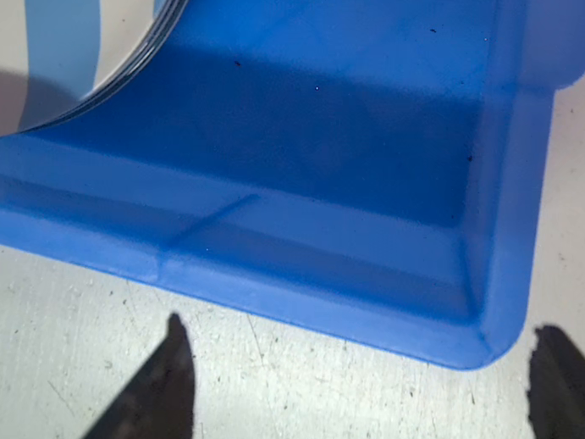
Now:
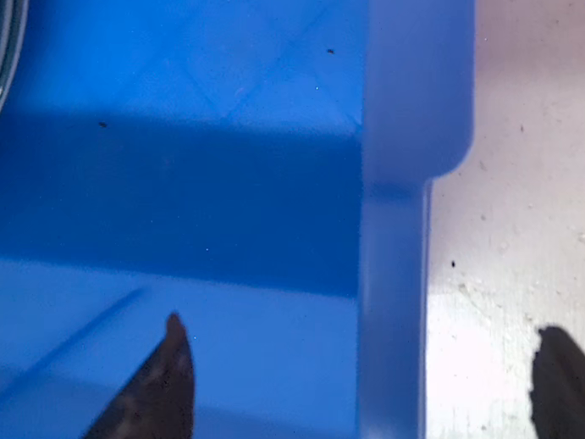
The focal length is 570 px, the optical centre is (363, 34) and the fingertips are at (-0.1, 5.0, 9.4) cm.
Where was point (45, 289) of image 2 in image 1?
[193, 179]
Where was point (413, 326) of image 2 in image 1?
[536, 187]
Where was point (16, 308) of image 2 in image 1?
[171, 187]
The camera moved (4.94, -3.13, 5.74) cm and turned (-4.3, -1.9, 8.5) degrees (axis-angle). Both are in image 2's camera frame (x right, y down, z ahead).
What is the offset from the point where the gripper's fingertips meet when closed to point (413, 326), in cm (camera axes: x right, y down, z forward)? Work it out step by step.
Same point in image 1: (536, 187)
Lens distortion: small
Without the rotation = (536, 187) rotated by (4.3, 1.9, -8.5) degrees = (572, 115)
Shift in y = 115 - 326 = -211 px
Pixels from centre = 115 - 34 = 81 px
Depth = (focal length * move down - pixels from centre * move ahead) / shift = (570 * (-3.13) - 81 * 5.74) / (-211) = (-1784.1 - 464.94) / (-211) = -2249.04 / (-211) = 10.7 cm
Right of the camera ≈ 0.9 cm
Down from the camera ≈ 5.1 cm
Offset = (right, down, depth) - fingertips = (0.9, 5.1, 10.7) - (-0.1, 5.0, 9.4) = (1.0, 0.1, 1.3) cm
Between the fingers? maybe
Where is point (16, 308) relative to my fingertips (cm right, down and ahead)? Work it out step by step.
Same point in image 1: (171, 187)
Lens distortion: small
Without the rotation = (171, 187) rotated by (4.3, 1.9, -8.5) degrees = (216, 165)
Shift in x = 216 - 16 = 200 px
Pixels from centre = 216 - 363 = -147 px
Depth = (focal length * move right - pixels from centre * move ahead) / shift = (570 * 4.94 - (-147) * 5.74) / 200 = (2815.8 - (-843.78)) / 200 = 3659.58 / 200 = 18.3 cm
Right of the camera ≈ -11.1 cm
Down from the camera ≈ 8.2 cm
Offset = (right, down, depth) - fingertips = (-11.1, 8.2, 18.3) - (-0.1, 5.0, 9.4) = (-11.0, 3.2, 8.9) cm
Between the fingers? no
